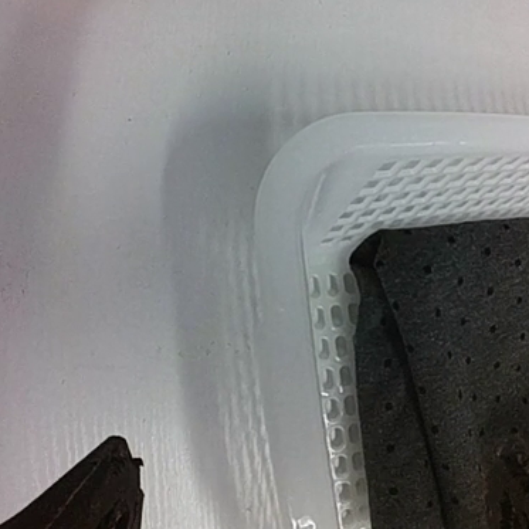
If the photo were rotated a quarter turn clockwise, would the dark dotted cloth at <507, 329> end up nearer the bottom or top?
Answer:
Bottom
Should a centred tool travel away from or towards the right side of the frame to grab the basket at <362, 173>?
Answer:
Towards
